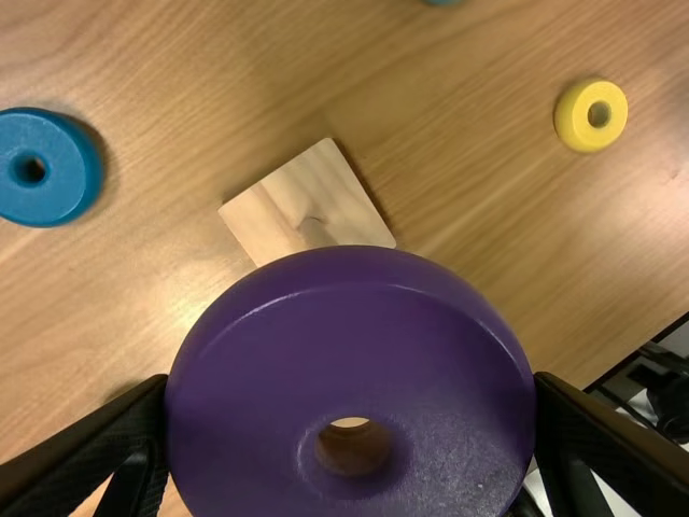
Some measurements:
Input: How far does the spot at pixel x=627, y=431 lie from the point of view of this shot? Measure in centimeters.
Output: about 6.4 cm
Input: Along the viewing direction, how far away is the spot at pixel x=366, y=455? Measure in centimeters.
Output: about 8.9 cm
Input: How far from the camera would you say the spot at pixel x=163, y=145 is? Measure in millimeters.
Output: about 260 mm
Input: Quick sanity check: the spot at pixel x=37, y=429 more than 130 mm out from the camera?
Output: yes
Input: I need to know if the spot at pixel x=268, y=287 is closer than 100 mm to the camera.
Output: yes
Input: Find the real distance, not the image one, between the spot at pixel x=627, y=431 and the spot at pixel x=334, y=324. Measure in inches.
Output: about 1.9 in
